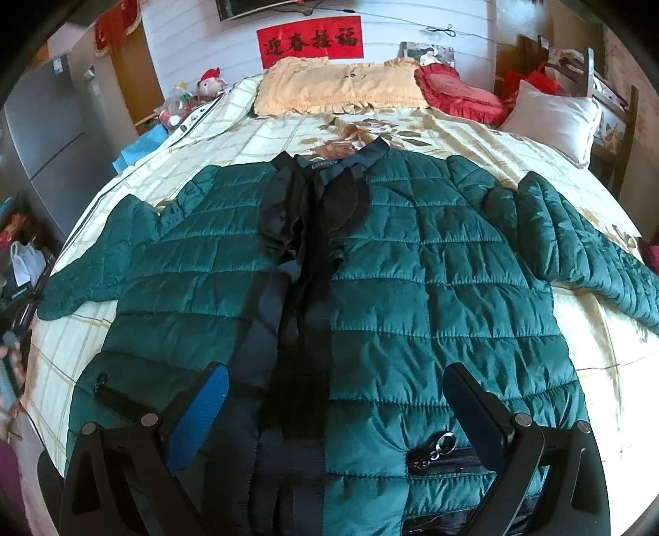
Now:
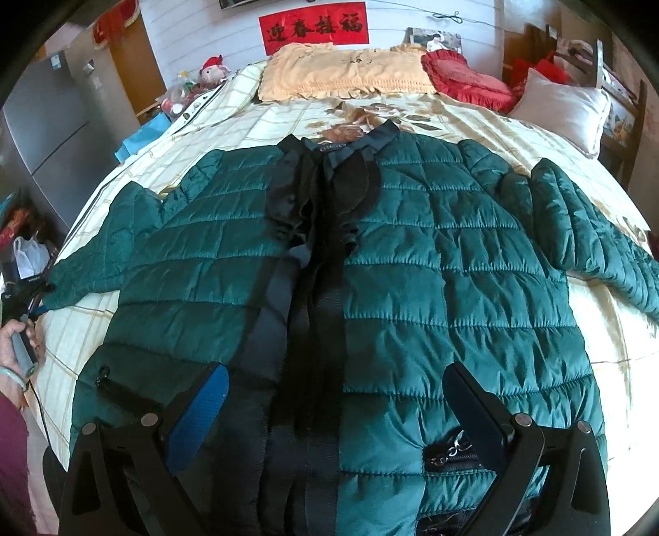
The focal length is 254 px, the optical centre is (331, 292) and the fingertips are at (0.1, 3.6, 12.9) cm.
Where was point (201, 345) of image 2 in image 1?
[196, 354]
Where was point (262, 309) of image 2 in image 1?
[254, 321]
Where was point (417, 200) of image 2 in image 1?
[404, 217]
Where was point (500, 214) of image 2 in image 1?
[485, 228]
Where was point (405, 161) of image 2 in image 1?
[393, 178]
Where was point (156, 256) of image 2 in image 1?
[153, 269]
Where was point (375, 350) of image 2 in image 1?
[360, 360]
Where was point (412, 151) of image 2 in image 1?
[400, 168]
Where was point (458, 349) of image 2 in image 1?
[439, 358]
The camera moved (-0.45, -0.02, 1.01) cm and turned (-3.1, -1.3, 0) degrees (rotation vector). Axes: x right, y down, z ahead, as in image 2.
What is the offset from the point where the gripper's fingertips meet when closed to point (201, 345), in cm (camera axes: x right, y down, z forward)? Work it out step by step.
Same point in image 1: (196, 354)
Lens distortion: too large to triangulate
Depth by eye ≈ 15.5 cm
Right of the camera ≈ -9.0 cm
Down from the camera ≈ 3.6 cm
Offset = (right, down, depth) − fingertips = (-9.0, 3.6, 15.5) − (0.1, 3.6, 12.9) = (-9.1, 0.0, 2.6) cm
If I closed now, would that point be between the fingertips? no
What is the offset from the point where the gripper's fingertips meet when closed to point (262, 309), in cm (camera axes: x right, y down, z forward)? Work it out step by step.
Same point in image 1: (254, 321)
Lens distortion: small
Corrected for the turn = (254, 321) rotated by (3.1, 1.3, 0) degrees = (261, 307)
Shift in y = 307 − 309 = -2 px, too small to triangulate
Depth by eye ≈ 15.7 cm
Right of the camera = (x − centre x) × depth / focal length = (262 − 331) × 15.7 / 254 = -4.3 cm
Down from the camera = (y − centre y) × depth / focal length = (309 − 292) × 15.7 / 254 = 1.1 cm
Offset = (right, down, depth) − fingertips = (-4.3, 1.1, 15.7) − (0.1, 3.6, 12.9) = (-4.4, -2.5, 2.8) cm
If I closed now, would that point be between the fingertips? no
